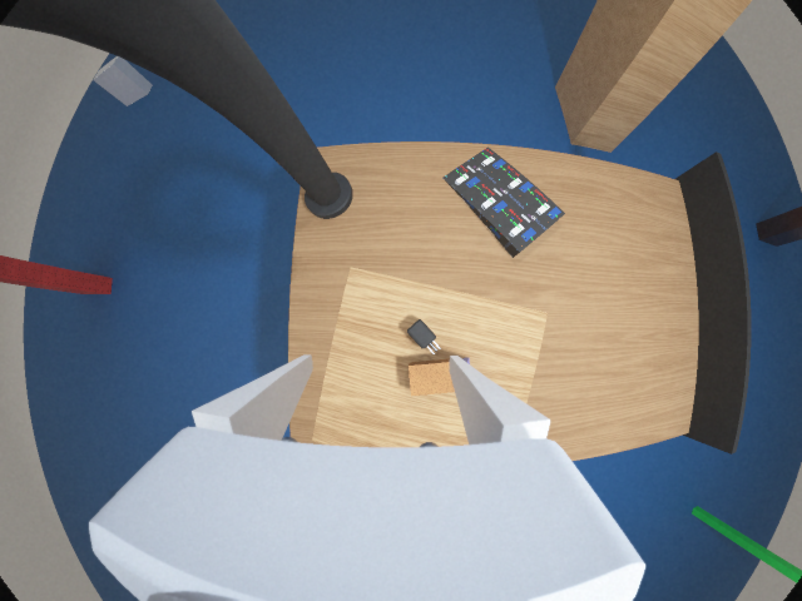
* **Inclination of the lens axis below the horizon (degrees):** 84
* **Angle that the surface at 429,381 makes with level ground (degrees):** 0
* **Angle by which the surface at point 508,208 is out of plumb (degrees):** 78
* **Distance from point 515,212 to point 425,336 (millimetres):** 260
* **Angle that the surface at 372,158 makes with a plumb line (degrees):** 90
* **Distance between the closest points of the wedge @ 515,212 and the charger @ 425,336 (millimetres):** 190
